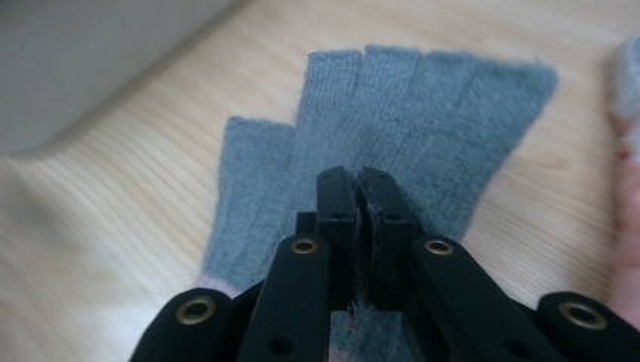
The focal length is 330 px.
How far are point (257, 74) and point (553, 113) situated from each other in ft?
0.564

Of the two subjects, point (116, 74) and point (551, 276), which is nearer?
point (551, 276)

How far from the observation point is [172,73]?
215mm

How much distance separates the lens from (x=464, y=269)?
63 millimetres

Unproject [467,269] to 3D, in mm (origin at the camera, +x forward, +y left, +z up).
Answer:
(63, -28, -17)

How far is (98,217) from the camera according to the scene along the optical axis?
0.168 m

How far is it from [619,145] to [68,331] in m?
0.268

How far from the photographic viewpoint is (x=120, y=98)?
207 millimetres

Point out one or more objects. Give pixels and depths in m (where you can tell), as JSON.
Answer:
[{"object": "pink cuff", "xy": [218, 285]}, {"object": "grey plastic bin", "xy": [91, 52], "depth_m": 0.177}]

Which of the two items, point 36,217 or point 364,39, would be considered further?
point 364,39

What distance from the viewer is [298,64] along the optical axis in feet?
0.691

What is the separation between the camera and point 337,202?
8.3cm

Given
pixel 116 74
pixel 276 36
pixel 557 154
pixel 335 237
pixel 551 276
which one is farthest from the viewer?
pixel 276 36

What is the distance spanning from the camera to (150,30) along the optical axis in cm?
19.7

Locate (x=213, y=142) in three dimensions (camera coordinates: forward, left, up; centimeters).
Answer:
(18.6, 6.0, 2.2)

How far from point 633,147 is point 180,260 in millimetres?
209

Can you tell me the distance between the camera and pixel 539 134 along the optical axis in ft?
0.561

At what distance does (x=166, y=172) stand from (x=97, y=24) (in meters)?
0.085
